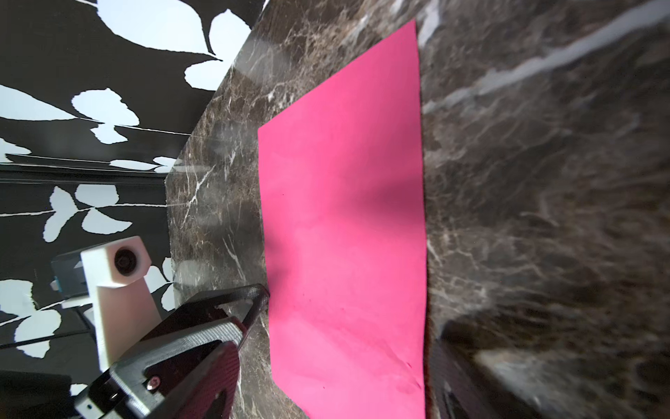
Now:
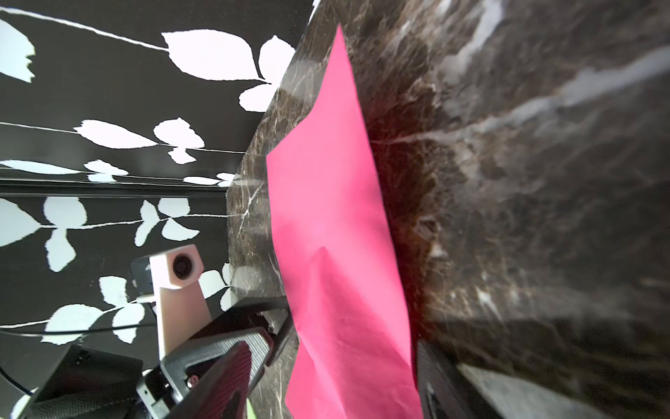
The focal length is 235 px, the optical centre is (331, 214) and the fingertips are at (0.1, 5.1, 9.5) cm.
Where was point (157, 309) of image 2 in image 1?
[95, 312]
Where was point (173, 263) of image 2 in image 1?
[114, 257]
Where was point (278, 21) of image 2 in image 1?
out of view
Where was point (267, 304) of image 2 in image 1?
[229, 295]
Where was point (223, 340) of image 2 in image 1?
[189, 335]
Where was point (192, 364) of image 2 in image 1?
[151, 365]
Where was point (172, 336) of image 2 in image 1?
[116, 341]
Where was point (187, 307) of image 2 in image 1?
[132, 307]
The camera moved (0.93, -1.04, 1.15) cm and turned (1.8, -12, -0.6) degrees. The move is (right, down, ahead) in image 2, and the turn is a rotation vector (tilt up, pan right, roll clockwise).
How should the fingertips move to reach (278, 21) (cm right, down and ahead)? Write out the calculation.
In image 1: out of view, so can't triangulate
Estimated depth ≈ 22.2 cm
Right of the camera ≈ -5.0 cm
Down from the camera ≈ -17.1 cm
Offset = (right, down, depth) - fingertips = (-5.0, -17.1, 22.2) - (0.1, 5.1, 9.5) = (-5.1, -22.2, 12.7) cm
Between the fingers? no
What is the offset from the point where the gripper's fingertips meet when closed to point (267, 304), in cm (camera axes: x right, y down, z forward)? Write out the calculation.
In image 1: (229, 295)
Lens distortion: small, but non-square pixels can throw off triangulation
Estimated depth ≈ 22.8 cm
Right of the camera ≈ -6.2 cm
Down from the camera ≈ 8.1 cm
Offset = (right, down, depth) - fingertips = (-6.2, 8.1, 22.8) - (0.1, 5.1, 9.5) = (-6.3, 3.0, 13.3) cm
Between the fingers? no
